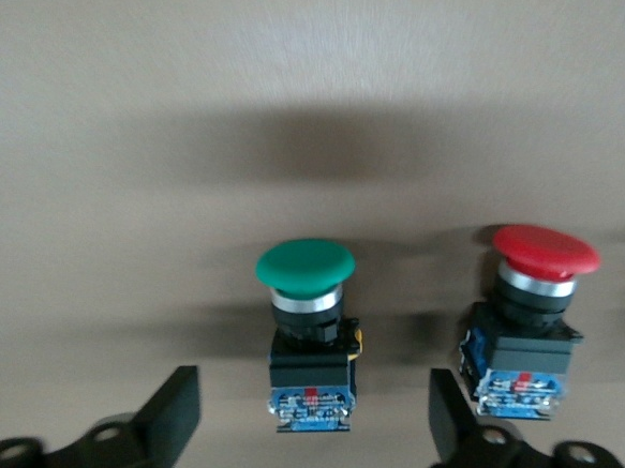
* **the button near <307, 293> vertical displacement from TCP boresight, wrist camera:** 3.6 cm up
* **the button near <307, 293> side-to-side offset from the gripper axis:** 0.4 cm left
